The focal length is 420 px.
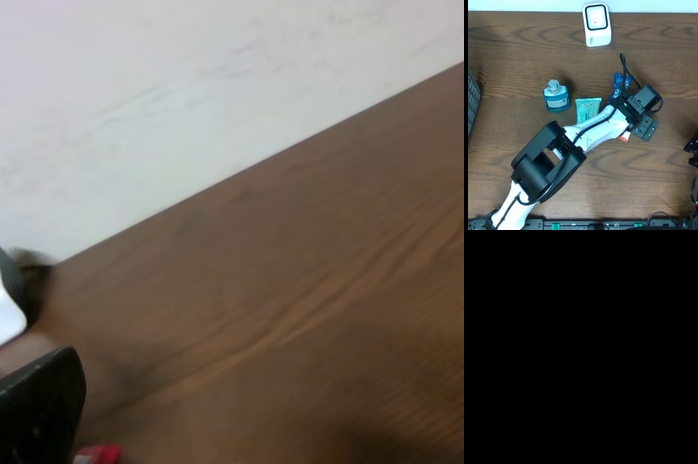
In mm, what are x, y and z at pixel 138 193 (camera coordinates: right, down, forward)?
(-127, -53, 605)

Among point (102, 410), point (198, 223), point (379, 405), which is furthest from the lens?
point (198, 223)

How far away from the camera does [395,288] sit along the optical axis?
0.309 meters

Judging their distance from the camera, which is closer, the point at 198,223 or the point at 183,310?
the point at 183,310

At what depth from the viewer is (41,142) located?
0.553 meters

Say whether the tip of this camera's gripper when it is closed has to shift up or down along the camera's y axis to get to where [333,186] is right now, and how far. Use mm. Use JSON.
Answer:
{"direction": "up", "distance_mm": 87}

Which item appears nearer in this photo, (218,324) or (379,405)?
(379,405)

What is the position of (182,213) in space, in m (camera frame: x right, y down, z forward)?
(-0.065, -0.025, 0.587)

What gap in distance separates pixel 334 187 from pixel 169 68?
0.259 m

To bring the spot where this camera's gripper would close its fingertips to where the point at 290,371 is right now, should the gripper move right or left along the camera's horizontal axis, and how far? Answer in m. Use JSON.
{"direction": "right", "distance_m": 0.029}

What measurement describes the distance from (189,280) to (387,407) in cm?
25.2

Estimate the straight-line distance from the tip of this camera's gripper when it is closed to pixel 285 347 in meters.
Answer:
0.225

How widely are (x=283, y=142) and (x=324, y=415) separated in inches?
17.14

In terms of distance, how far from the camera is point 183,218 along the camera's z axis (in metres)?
0.569

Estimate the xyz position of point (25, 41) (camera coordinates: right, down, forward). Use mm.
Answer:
(-231, -215, 504)

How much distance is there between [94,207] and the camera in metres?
0.603

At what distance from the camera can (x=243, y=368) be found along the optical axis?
0.314 metres

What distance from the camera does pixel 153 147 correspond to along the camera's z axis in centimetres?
58.1

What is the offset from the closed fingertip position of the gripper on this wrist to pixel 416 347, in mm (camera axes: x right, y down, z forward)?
(108, 41, 166)

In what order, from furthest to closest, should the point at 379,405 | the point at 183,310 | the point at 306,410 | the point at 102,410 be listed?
the point at 183,310 > the point at 102,410 > the point at 306,410 > the point at 379,405

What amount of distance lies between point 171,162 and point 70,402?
519 mm

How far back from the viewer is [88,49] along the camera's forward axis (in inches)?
20.37

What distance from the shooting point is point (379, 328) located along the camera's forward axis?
0.938 ft

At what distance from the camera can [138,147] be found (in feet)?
1.894

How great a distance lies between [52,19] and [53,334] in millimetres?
351

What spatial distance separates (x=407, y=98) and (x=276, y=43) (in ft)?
0.684

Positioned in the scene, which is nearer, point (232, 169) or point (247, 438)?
point (247, 438)
